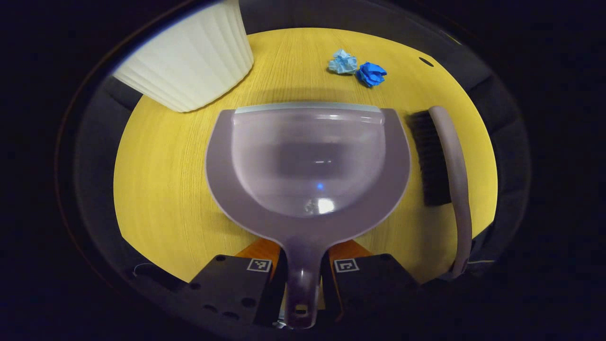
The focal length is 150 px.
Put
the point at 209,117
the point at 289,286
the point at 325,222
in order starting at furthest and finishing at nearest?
the point at 209,117 → the point at 325,222 → the point at 289,286

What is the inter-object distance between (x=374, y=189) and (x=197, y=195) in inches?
8.44

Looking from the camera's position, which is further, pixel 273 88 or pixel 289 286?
pixel 273 88

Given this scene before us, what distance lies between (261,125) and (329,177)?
0.10 meters

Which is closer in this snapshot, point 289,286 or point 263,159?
point 289,286

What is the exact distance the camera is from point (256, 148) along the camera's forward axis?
16.0 cm

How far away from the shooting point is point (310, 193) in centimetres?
15.3

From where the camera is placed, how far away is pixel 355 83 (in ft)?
0.61

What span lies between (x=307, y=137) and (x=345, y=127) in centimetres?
4.6

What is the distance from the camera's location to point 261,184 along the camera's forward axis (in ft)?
0.51

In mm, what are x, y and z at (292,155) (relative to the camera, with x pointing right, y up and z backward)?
(-10, 30, -160)

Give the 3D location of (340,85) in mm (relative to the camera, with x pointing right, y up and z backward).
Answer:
(60, 166, -186)

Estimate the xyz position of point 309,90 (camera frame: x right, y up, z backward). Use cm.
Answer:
(1.2, 14.8, -18.7)

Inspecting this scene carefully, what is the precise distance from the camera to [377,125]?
152mm

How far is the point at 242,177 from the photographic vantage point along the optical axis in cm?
15.6

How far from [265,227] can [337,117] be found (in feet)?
0.49

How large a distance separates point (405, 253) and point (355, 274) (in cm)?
16.3

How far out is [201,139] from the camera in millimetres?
179

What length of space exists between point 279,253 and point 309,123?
0.483ft

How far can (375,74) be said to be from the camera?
15.6cm

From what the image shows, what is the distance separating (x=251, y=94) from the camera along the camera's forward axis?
18.8cm

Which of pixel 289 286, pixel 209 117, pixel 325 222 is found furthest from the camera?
pixel 209 117
